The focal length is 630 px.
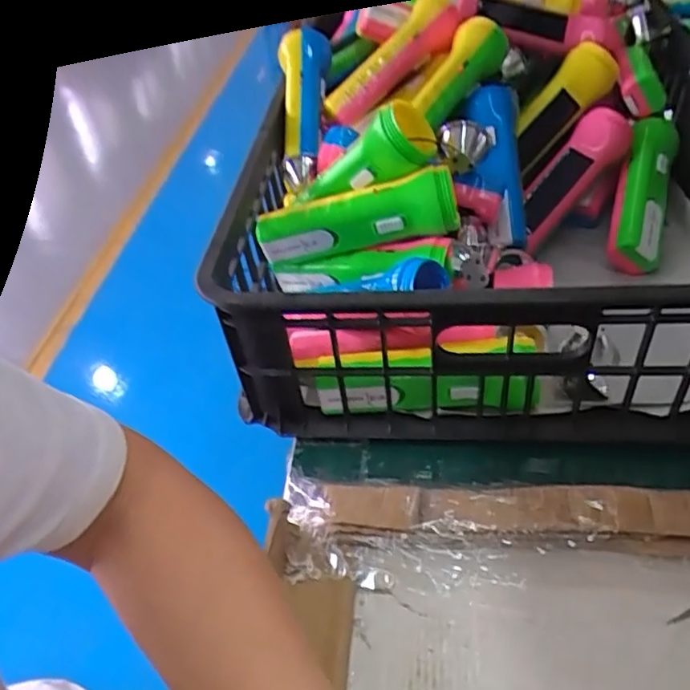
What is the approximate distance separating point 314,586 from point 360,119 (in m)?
0.417

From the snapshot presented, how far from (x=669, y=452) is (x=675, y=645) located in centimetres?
12.7

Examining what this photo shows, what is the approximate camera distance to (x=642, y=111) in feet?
2.031

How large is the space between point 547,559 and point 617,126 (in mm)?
396

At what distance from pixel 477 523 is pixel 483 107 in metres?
0.376

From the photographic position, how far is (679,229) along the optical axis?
58.2 centimetres

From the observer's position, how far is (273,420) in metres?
0.471

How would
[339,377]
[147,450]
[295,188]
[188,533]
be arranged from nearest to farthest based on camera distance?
[188,533] < [147,450] < [339,377] < [295,188]

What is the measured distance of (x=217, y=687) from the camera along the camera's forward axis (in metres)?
0.250

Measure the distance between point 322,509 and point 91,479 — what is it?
0.560ft

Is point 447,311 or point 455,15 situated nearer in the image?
point 447,311

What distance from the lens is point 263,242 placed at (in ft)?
1.636

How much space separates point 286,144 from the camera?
22.89 inches

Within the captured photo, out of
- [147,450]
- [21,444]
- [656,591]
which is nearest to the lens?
[21,444]

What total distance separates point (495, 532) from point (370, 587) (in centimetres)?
8.4

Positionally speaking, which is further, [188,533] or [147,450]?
[147,450]

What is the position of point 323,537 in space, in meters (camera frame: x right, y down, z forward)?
(-0.013, 0.122, 0.397)

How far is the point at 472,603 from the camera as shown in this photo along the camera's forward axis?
36.7 centimetres

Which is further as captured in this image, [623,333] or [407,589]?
[623,333]

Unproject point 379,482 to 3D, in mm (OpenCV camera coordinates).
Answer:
(24, 93, 421)

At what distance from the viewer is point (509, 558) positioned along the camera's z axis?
0.378 metres

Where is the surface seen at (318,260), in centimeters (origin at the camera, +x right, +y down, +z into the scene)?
(-2.2, -7.0, 51.4)

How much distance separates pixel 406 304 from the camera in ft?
1.212
